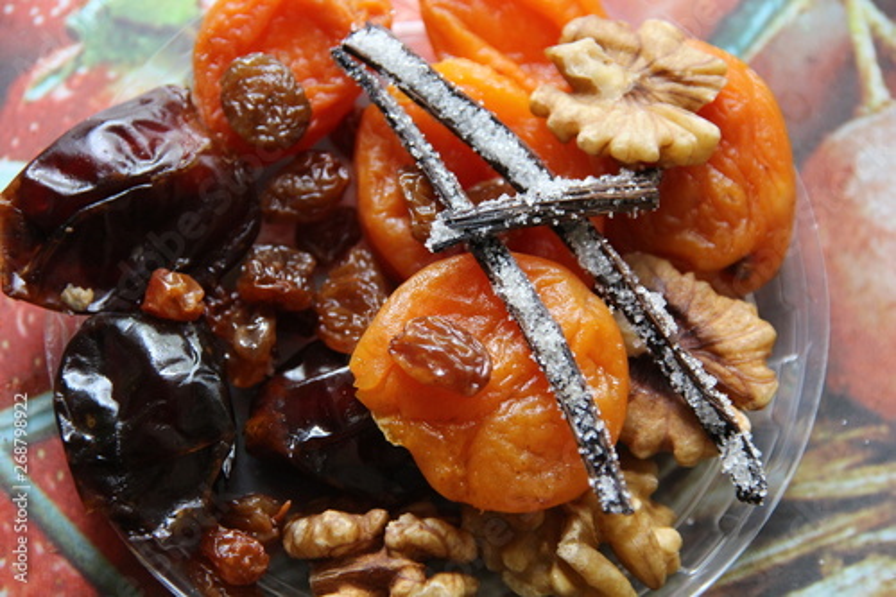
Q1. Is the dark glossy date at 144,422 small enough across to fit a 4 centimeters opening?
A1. Yes

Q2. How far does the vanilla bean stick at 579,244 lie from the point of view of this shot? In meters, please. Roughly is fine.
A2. Approx. 0.19 meters

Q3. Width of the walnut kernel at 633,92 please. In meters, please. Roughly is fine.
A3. Approx. 0.02 meters

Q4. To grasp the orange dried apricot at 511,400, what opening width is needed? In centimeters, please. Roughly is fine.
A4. Approx. 4 centimeters

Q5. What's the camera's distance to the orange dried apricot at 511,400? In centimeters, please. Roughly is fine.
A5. Approx. 18 centimeters

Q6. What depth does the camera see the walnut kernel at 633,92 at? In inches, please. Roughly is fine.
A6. Approx. 7 inches

